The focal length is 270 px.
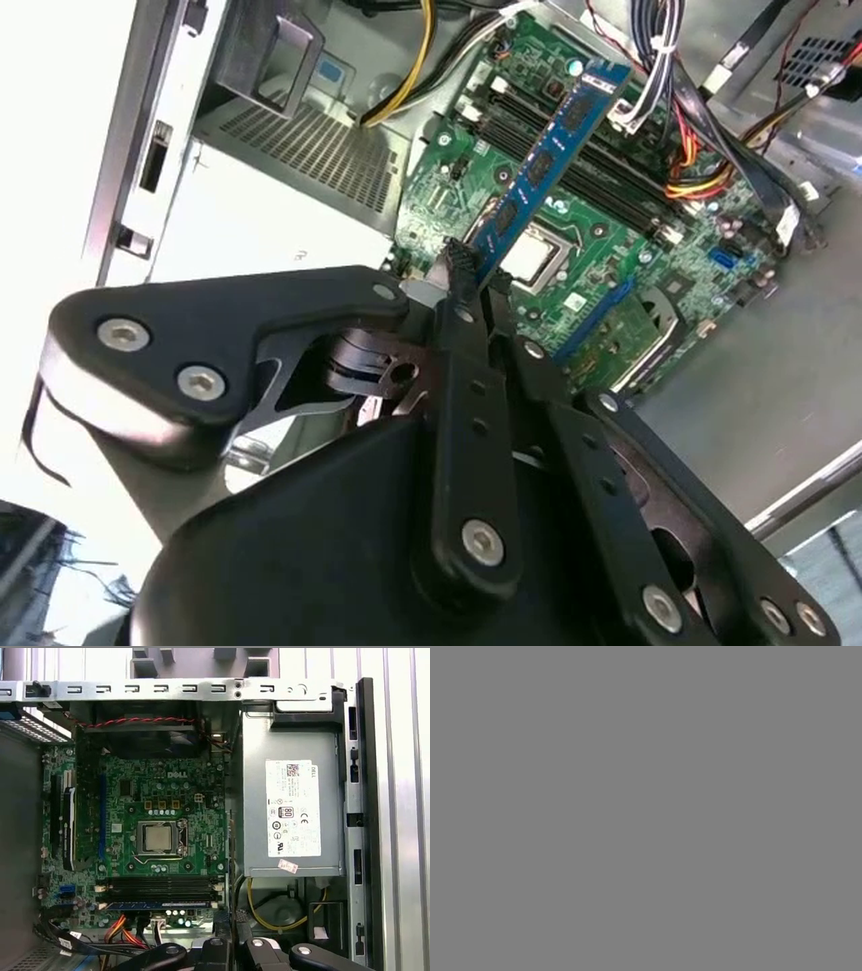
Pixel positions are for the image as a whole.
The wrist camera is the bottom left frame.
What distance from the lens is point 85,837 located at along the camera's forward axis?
0.303m

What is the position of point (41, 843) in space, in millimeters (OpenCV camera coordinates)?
(-227, 41, 349)

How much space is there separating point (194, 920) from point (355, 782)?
0.833ft

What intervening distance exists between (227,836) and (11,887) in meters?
0.258

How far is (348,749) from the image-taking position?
207mm

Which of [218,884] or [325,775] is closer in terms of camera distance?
[325,775]

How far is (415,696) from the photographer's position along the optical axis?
374 millimetres

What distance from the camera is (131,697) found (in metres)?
0.201

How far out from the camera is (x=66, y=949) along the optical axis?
27.9 cm

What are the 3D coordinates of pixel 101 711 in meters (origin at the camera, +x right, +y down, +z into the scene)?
(-0.092, -0.082, 0.217)

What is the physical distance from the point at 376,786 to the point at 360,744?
1.38 inches

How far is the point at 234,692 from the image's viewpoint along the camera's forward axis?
0.672ft

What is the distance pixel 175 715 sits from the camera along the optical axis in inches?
8.59

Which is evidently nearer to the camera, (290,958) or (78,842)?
(290,958)

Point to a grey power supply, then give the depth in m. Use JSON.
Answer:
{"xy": [288, 810], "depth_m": 0.214}

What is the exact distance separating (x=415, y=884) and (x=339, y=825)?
0.252 m

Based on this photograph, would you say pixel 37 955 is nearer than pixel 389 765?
Yes

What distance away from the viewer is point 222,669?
1.214 feet
